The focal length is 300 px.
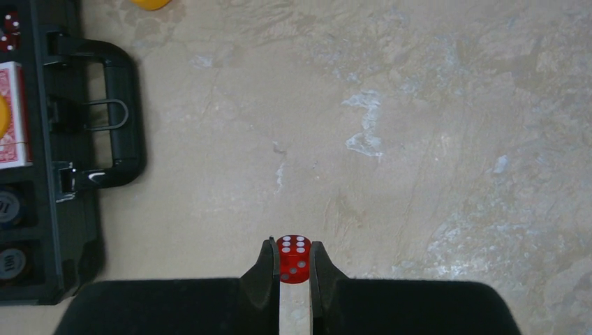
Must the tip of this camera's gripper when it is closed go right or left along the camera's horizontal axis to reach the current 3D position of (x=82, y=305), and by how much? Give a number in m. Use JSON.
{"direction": "left", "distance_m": 0.021}

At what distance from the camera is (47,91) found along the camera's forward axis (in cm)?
26.2

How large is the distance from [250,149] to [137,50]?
0.158m

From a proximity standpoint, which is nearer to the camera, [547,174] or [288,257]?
[288,257]

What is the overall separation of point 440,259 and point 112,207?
0.320 metres

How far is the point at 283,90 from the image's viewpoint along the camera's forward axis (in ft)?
0.920

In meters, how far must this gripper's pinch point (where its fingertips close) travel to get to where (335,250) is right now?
0.136

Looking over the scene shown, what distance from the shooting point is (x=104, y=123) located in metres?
0.308

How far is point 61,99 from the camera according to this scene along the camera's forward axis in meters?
0.272

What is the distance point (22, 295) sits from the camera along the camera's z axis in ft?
0.870

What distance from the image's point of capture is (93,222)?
297 mm

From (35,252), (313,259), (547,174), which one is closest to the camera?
(313,259)

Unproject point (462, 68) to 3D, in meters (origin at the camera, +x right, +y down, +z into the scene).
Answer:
(0.137, -0.088, 0.255)

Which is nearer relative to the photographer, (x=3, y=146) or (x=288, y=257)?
(x=288, y=257)

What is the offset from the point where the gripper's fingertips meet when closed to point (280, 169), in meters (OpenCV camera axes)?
(-0.017, -0.038, 0.135)

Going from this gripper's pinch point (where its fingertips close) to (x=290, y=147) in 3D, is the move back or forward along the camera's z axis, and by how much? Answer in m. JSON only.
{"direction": "forward", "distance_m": 0.133}

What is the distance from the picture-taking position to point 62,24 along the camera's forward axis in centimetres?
28.3

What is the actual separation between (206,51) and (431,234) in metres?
0.268

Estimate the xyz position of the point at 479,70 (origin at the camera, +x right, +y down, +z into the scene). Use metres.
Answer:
(0.151, -0.085, 0.253)

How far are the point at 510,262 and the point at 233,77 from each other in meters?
0.293

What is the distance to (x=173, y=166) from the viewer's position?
0.298 meters

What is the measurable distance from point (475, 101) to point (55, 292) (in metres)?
0.397

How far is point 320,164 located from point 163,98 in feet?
0.559

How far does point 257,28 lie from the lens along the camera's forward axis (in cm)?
28.4

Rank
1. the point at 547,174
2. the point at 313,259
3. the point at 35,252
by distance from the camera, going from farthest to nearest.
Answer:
the point at 35,252 > the point at 547,174 > the point at 313,259

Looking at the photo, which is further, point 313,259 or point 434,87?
point 434,87

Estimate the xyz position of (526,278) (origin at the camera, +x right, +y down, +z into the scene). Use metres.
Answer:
(0.187, 0.089, 0.248)
